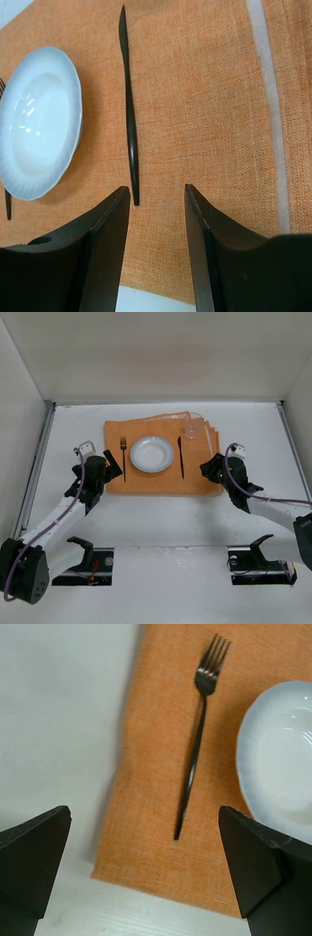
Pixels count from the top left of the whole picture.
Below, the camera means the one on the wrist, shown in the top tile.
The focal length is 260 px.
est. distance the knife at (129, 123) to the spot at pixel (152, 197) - 7.8 cm.
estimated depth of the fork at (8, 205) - 36.7 cm.
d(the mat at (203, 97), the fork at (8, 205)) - 31.5 cm.
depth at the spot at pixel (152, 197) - 23.0 cm.
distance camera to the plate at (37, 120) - 34.2 cm.
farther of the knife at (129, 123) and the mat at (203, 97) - The knife.
